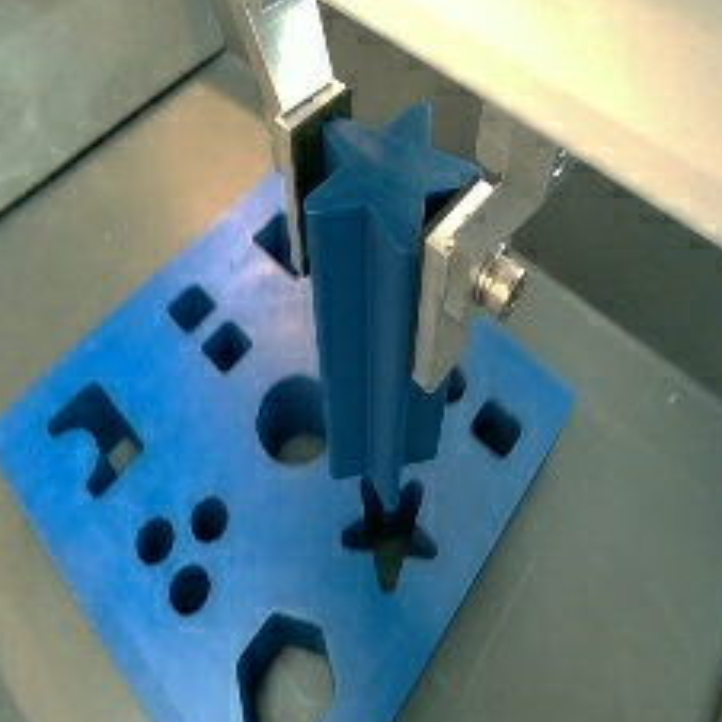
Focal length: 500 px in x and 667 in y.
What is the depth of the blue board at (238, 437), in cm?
24.7
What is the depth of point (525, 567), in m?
0.286
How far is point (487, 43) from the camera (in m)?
0.078
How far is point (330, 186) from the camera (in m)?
0.118
